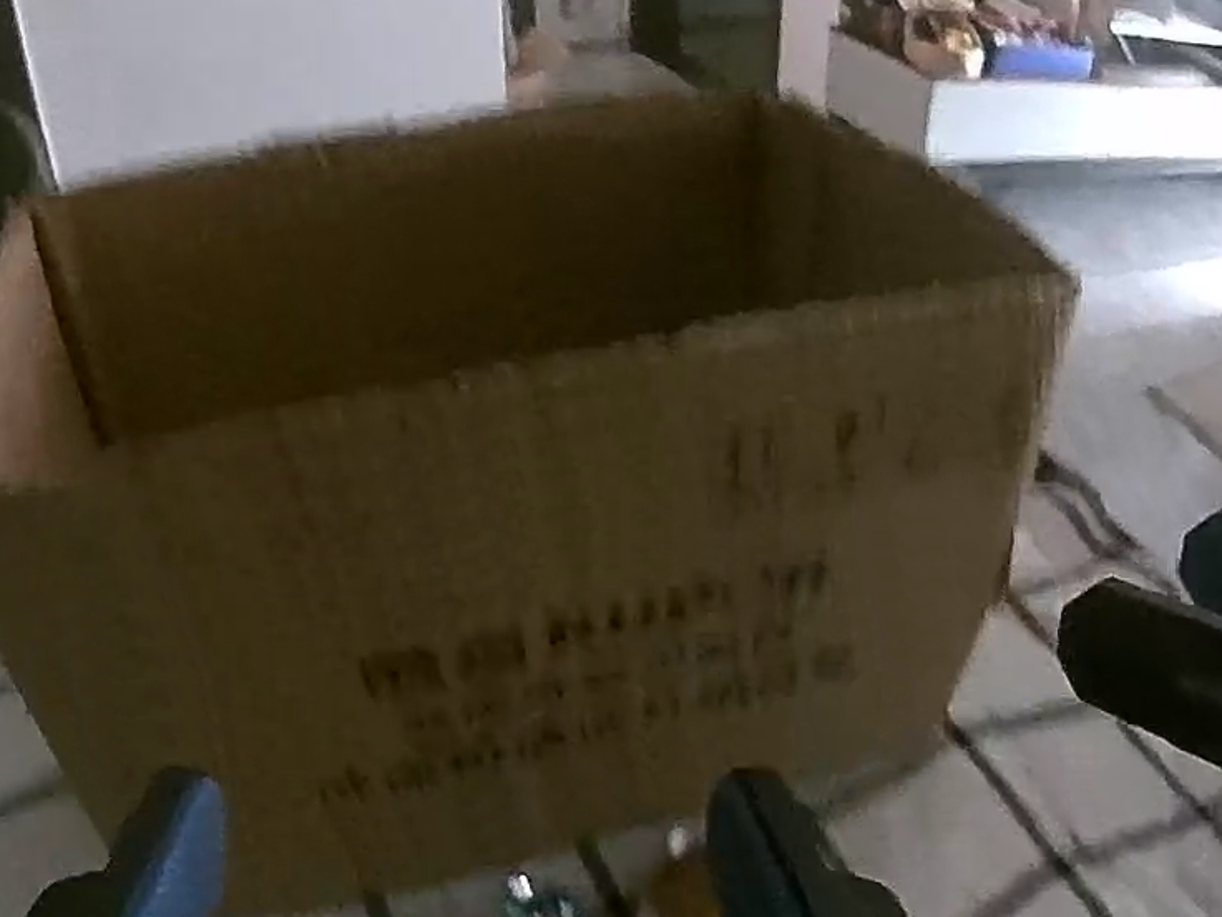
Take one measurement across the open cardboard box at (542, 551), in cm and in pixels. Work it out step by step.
Physical size ≈ 20.1 cm
Edges: (449, 120), (604, 837)
Size in pixels = sqrt((604 - 449)^2 + (837 - 120)^2) = 734 px
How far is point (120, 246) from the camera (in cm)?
26.9
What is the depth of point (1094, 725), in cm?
27.6
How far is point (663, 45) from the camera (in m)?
3.095
